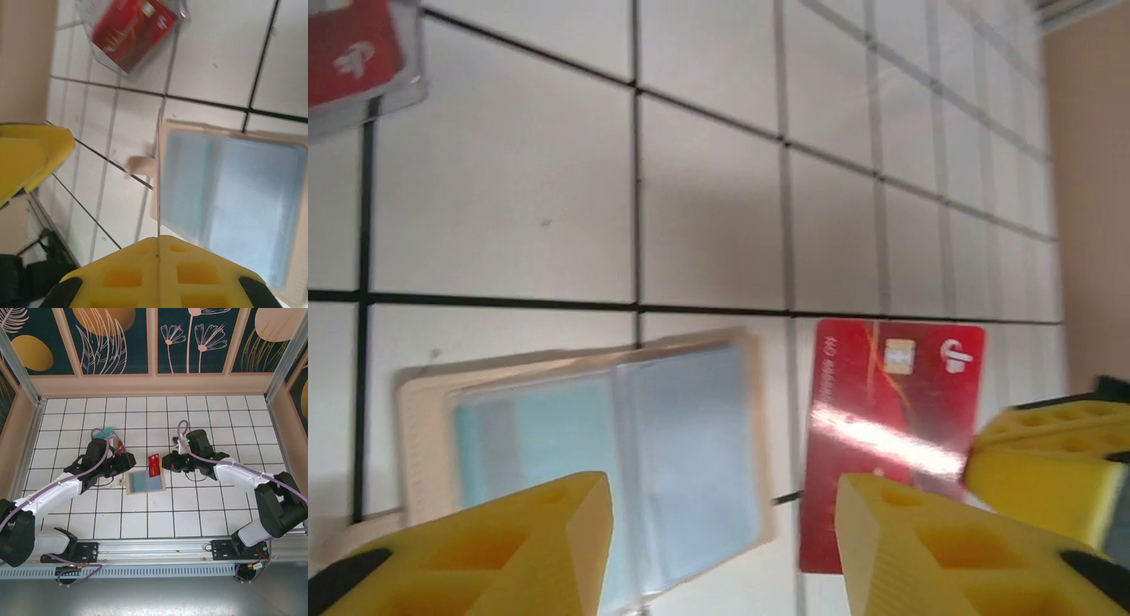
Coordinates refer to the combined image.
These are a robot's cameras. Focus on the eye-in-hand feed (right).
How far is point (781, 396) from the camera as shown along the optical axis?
0.904 feet

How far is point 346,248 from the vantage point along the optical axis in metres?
0.154

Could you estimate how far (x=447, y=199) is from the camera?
0.173 metres

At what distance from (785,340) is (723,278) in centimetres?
5.4

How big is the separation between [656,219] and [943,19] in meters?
0.388

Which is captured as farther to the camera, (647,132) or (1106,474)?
(647,132)

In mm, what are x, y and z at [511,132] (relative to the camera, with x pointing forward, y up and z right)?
(190, 67, -77)

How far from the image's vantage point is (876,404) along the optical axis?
0.518ft

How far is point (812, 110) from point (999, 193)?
29.8cm

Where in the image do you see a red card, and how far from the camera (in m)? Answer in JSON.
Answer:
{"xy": [891, 430], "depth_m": 0.158}

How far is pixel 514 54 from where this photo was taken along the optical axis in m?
0.192

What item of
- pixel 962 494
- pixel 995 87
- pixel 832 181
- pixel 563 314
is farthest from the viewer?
pixel 995 87

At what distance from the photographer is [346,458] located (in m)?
0.150

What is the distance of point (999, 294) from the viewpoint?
1.603 ft

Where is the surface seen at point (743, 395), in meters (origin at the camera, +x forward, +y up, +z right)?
(0.253, -0.042, 0.014)

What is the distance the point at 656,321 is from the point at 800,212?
0.399ft

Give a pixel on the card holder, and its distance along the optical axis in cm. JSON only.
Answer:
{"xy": [585, 456], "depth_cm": 19.1}

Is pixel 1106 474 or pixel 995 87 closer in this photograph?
pixel 1106 474

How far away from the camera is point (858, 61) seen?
35.1cm
